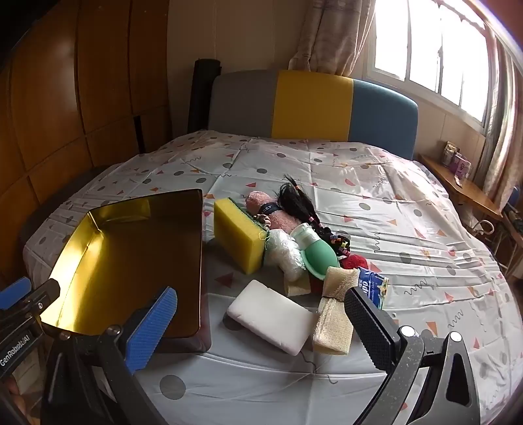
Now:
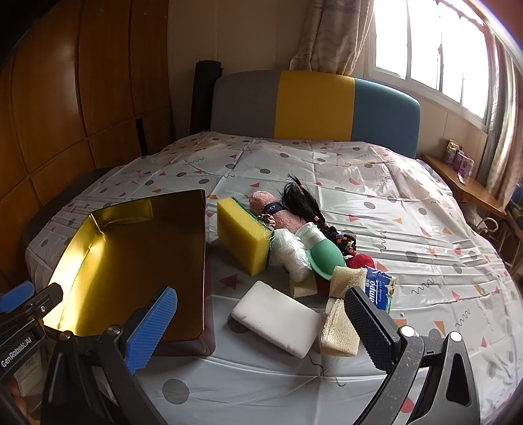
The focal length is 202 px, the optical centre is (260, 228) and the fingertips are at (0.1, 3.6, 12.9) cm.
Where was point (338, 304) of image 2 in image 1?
[330, 304]
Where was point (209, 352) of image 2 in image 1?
[204, 349]
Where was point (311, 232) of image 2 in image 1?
[305, 233]
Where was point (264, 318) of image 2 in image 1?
[258, 316]
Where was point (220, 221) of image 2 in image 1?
[216, 220]
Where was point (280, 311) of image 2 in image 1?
[275, 309]
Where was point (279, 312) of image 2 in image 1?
[274, 310]
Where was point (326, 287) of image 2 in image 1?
[319, 287]
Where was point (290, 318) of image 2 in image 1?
[284, 317]
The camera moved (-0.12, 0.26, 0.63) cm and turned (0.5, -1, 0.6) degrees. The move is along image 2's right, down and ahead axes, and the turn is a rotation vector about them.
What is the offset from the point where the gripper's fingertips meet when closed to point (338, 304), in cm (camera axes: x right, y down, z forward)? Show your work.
Match in image 1: (330, 304)
Lens distortion: too large to triangulate
Depth ≈ 20.1 cm
Right of the camera ≈ 8.7 cm
Down from the camera ≈ 8.5 cm
Offset = (right, down, depth) - fingertips = (8.7, 8.5, 20.1) - (0.1, 3.6, 12.9) = (8.6, 4.9, 7.2) cm
Would the fingertips close on that exact spot? no
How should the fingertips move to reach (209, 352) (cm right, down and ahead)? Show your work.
Match in image 1: (204, 349)
Lens distortion: too large to triangulate
Depth ≈ 18.0 cm
Right of the camera ≈ -5.4 cm
Down from the camera ≈ 13.2 cm
Offset = (right, down, depth) - fingertips = (-5.4, 13.2, 18.0) - (0.1, 3.6, 12.9) = (-5.5, 9.6, 5.1) cm
Would the fingertips close on that exact spot? no
